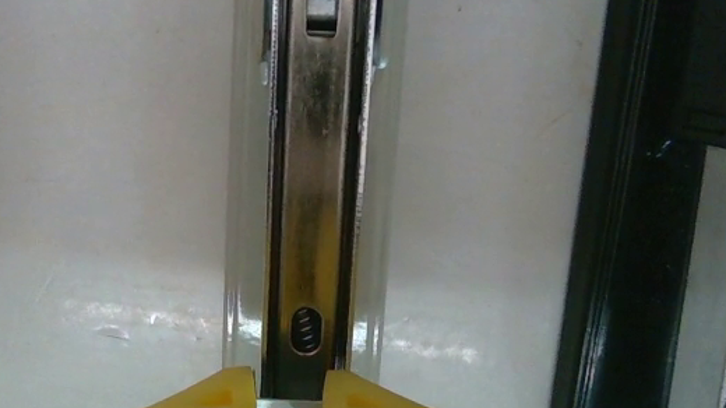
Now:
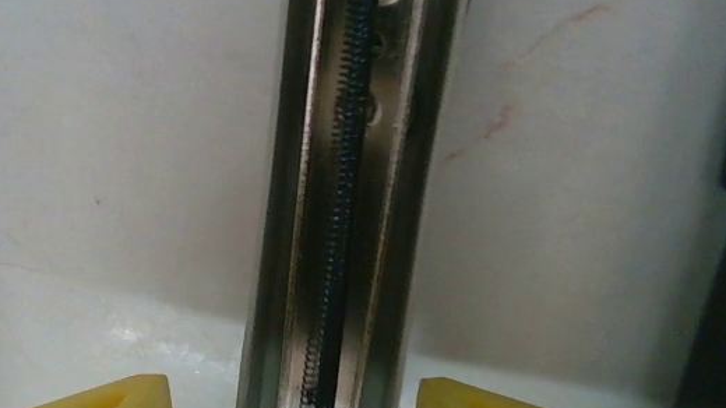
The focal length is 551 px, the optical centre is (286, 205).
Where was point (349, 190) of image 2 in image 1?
moved
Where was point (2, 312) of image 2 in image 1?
out of view
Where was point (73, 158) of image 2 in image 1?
out of view
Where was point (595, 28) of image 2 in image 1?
out of view
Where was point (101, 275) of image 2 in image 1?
out of view
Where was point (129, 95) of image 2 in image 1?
out of view
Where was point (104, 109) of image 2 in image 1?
out of view
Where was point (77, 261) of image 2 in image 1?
out of view
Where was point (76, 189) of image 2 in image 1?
out of view
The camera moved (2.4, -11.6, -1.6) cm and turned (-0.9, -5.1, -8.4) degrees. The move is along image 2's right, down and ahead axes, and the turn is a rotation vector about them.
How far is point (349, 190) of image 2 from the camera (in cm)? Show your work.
In image 1: it moved, so can't triangulate
Depth by eye ≈ 7.2 cm
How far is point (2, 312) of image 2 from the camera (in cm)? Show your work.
In image 1: out of view, so can't triangulate
Depth by eye ≈ 11.9 cm
